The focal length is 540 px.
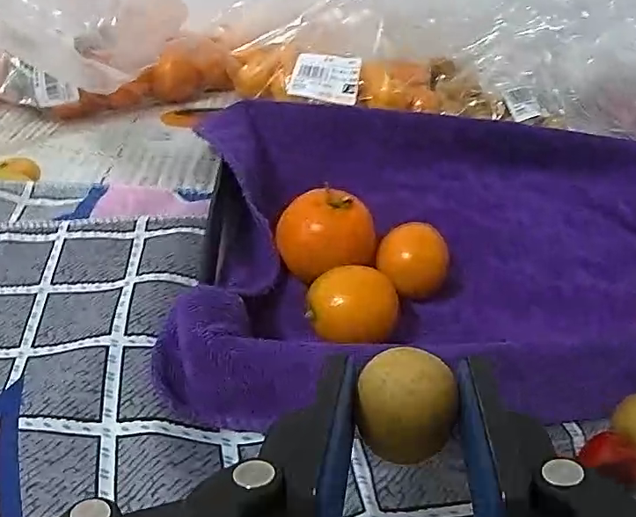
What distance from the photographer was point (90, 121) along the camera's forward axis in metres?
0.365

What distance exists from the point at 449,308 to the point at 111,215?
0.177 metres

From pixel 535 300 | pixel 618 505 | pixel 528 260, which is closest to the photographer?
pixel 618 505

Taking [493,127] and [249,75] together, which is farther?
[249,75]

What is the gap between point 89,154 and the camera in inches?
12.88

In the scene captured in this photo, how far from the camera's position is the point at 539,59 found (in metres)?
0.384

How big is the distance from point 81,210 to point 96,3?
0.123 m

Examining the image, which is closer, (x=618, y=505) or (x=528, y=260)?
(x=618, y=505)

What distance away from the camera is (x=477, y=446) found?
0.087 metres

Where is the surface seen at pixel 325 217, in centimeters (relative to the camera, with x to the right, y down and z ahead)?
(0.3, -1.7, 22.4)

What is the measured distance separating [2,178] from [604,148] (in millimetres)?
407

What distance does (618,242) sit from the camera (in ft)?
0.957

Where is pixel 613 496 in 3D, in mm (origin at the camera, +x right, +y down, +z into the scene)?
(42, 36, 66)

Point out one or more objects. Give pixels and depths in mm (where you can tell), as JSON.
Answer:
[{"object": "yellow-green round fruit", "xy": [407, 417], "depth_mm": 106}, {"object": "purple towel-lined tray", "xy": [511, 385]}]

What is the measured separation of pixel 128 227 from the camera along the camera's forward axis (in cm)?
26.6

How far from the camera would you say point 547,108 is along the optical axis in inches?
15.52

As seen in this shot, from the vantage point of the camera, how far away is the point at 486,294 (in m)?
0.244

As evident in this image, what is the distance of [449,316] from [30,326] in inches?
7.12
